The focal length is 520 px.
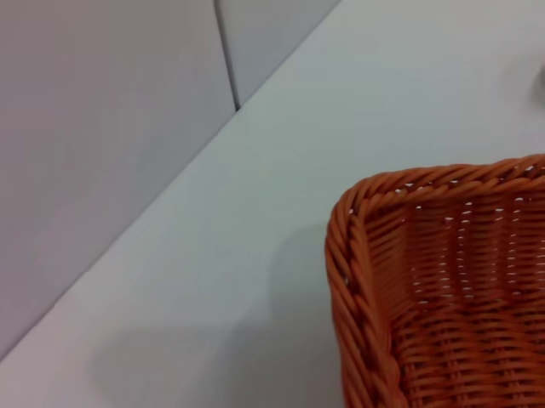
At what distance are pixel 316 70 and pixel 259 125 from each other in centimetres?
6.4

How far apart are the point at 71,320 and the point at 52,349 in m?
0.02

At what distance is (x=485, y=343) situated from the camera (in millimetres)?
264

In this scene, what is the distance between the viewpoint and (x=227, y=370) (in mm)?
278

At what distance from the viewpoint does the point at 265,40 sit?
35.1 cm

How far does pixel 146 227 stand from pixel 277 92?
0.444 feet

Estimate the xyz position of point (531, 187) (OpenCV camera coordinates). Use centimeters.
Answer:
(11.9, -0.8, 23.5)

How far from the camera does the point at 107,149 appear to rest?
276 millimetres

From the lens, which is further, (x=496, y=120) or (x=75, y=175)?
(x=496, y=120)

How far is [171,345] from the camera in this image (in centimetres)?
28.7

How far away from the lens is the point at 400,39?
0.39 meters

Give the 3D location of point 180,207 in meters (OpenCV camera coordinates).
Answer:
(-0.056, 0.001, 0.333)

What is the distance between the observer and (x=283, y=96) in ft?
1.22

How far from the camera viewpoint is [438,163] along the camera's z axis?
0.33 meters

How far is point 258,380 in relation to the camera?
0.27 metres

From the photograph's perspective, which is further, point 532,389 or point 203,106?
point 203,106

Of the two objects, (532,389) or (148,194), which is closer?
(532,389)

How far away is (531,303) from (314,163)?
5.84 inches

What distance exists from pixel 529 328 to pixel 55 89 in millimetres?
256

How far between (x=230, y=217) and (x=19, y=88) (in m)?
0.15

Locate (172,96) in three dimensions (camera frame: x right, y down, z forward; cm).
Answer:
(-5.4, -6.3, 29.9)
